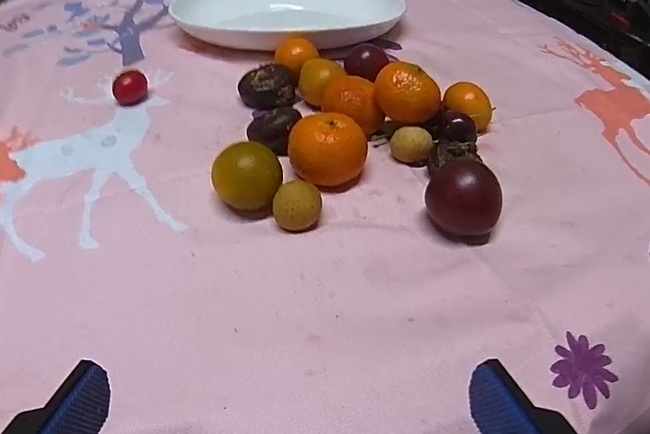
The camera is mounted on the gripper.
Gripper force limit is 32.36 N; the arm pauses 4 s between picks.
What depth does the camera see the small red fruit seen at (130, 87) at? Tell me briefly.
Estimated at 325 mm.

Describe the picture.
Assorted orange, yellow-green, dark and red fruits lie on a pink patterned tablecloth near a white dish, with two dark blue gripper fingers at the bottom edge.

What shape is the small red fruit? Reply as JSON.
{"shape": "round"}

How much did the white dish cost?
The photo can't show what the dish cost.

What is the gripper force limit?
32.36 N

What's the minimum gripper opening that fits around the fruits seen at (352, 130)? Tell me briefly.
It's about 44 mm across.

